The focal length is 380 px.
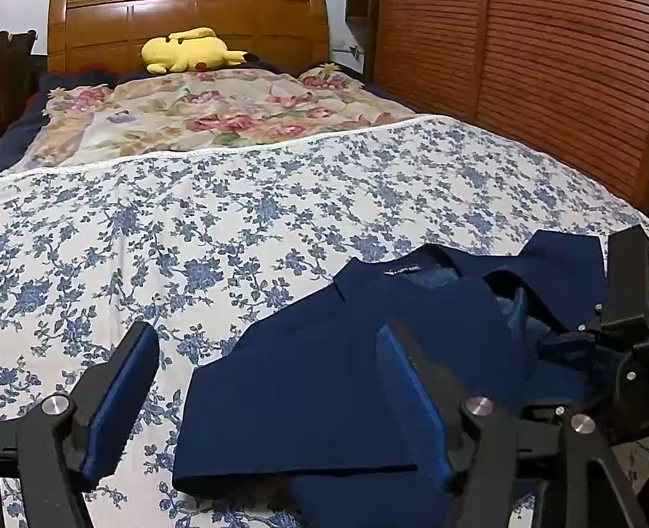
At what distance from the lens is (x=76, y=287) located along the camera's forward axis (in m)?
0.38

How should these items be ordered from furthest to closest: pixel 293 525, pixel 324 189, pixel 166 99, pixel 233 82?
pixel 233 82 > pixel 166 99 > pixel 324 189 > pixel 293 525

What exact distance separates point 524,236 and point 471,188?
17.1 cm

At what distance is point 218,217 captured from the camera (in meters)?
0.55

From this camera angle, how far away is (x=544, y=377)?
10.92 inches

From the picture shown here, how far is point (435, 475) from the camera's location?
0.251 feet

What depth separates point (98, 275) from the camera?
0.39 meters

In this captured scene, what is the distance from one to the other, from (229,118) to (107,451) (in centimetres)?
112.3

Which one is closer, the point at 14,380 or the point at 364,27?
the point at 14,380

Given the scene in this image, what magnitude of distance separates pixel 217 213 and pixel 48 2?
1.74m

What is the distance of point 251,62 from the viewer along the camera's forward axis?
1.54m

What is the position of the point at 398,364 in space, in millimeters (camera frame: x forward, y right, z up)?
(108, 22, -29)

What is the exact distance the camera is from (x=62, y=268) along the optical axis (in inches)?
15.47

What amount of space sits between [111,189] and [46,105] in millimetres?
959

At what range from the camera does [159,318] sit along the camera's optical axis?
0.35 metres

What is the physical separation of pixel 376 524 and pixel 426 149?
0.82m

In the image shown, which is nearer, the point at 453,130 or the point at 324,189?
the point at 324,189

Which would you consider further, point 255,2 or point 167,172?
point 255,2

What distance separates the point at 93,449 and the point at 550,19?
4.190ft

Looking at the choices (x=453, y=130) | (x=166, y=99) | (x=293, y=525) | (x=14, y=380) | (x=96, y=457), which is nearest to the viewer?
(x=96, y=457)

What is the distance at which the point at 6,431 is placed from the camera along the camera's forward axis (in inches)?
2.46

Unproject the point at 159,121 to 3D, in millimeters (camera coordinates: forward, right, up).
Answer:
(989, -472, 413)

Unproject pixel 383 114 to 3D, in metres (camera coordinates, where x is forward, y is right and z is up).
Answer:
(1.092, 0.187, 0.443)
